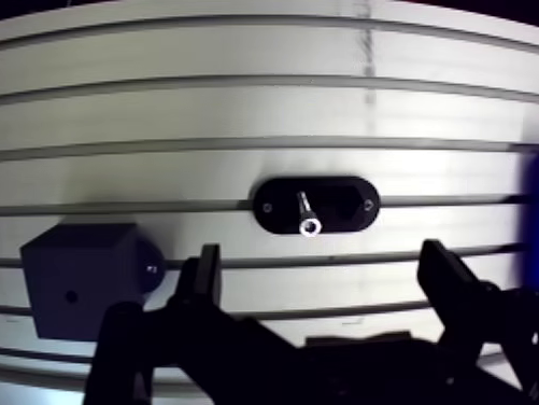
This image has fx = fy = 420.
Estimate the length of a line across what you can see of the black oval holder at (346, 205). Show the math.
Actual size: about 10.5 cm
Edge pixels: (251, 206), (380, 204)
Size in the image = sqrt((380 - 251)^2 + (206 - 204)^2) = 129 px
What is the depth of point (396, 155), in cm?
33.1
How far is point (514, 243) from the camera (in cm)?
35.3
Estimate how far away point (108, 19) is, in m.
0.30
